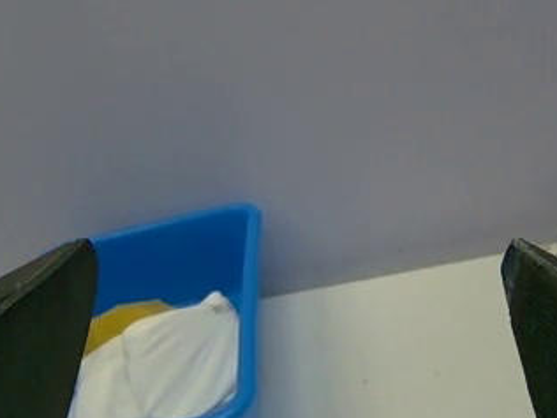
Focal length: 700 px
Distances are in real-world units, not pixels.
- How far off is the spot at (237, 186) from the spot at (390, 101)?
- approximately 0.227 metres
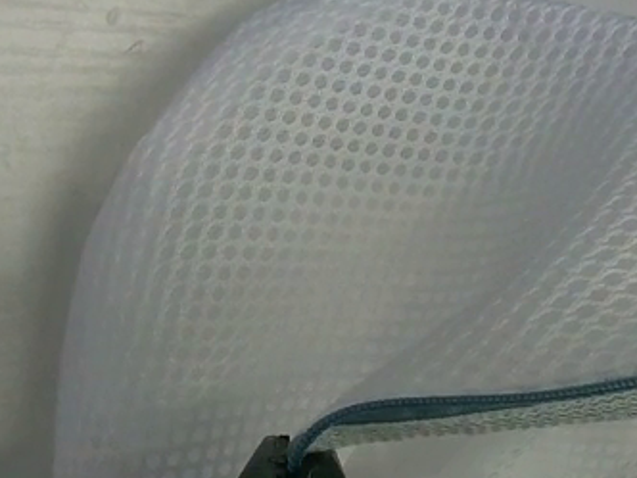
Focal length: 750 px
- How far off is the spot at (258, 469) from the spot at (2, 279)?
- approximately 0.076 metres
